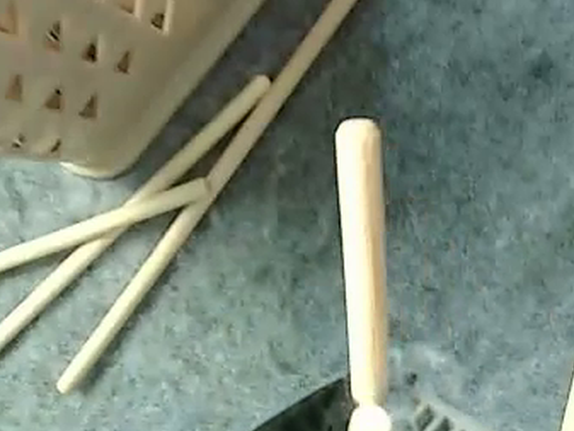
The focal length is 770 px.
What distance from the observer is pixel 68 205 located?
25.9 cm

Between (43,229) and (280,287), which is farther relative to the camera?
(43,229)

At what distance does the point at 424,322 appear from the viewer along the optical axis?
221 mm

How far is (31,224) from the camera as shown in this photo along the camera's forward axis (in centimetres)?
26.4

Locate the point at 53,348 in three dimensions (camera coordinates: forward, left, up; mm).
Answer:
(261, 76, -44)

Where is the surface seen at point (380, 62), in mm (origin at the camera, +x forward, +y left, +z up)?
(226, -27, 44)

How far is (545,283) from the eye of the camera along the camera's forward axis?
211 mm

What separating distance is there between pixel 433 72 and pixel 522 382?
0.09 m

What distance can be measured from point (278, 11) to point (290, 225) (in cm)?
6.4

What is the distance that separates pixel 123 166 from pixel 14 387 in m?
0.08

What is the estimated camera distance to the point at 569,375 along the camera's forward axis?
0.687 ft

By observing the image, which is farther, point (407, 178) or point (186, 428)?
point (186, 428)

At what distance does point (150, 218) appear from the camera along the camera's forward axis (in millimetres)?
250

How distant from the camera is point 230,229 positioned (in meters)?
0.24

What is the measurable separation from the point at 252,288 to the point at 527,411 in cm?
9.0

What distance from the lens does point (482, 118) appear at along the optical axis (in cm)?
21.5

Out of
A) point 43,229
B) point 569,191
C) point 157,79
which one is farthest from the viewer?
point 43,229
